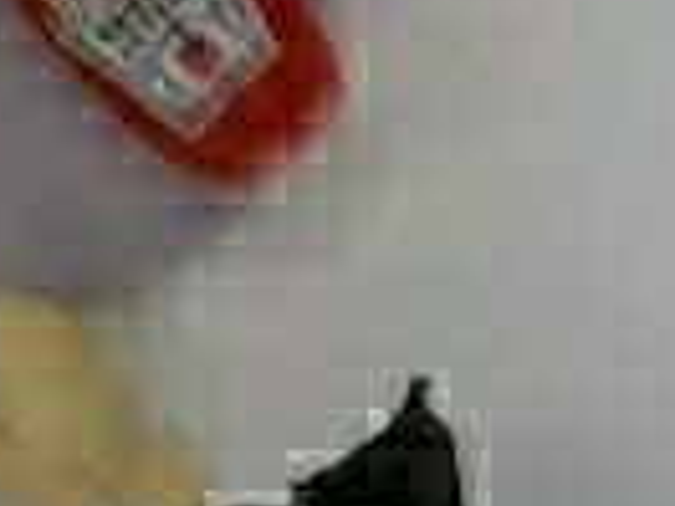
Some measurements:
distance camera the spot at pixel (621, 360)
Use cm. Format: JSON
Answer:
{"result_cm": 55.4}
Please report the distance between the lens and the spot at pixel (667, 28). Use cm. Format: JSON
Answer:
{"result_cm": 55.7}
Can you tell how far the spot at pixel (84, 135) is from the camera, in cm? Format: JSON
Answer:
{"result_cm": 55.5}
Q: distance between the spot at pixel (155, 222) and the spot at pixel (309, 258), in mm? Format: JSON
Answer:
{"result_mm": 55}
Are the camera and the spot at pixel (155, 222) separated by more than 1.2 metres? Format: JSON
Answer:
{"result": false}
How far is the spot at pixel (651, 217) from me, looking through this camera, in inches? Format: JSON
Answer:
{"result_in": 21.8}
